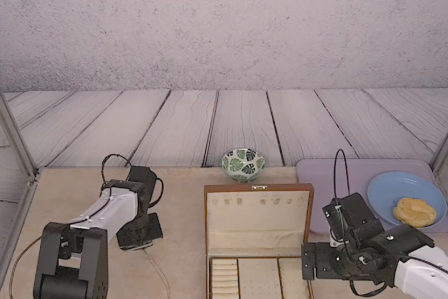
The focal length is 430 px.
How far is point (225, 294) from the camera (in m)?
0.913
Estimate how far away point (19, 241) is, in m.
1.084
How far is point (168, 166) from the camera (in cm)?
127.3
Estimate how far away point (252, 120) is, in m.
1.144
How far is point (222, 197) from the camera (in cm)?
91.8
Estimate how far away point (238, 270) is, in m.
0.950
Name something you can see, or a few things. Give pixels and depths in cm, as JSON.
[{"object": "blue plate", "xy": [384, 194], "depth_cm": 113.1}]
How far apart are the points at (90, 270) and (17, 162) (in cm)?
73.7
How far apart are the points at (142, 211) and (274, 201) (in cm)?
28.6
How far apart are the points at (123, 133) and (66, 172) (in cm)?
21.8
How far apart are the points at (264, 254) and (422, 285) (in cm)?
45.9
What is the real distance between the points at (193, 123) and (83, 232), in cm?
58.8
